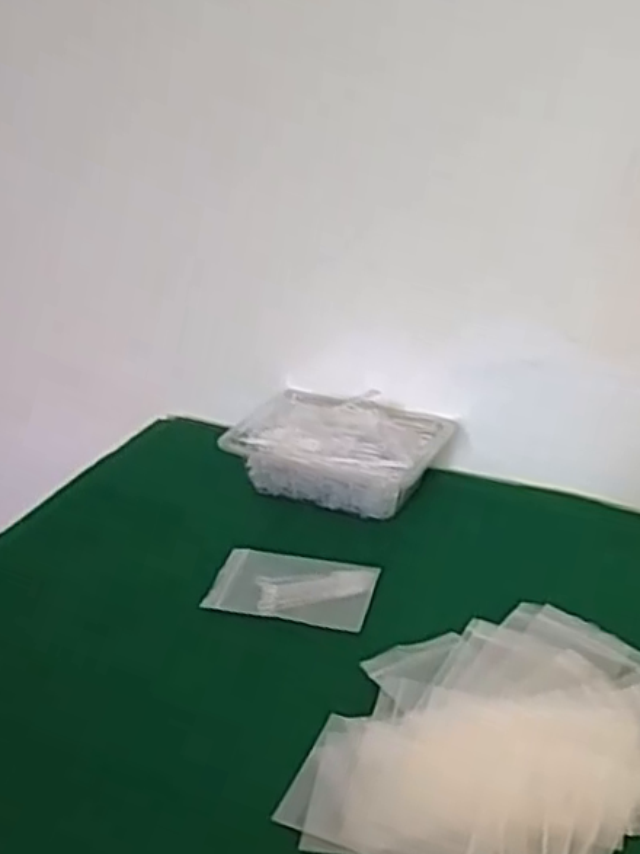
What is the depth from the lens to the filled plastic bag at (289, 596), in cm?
70.3
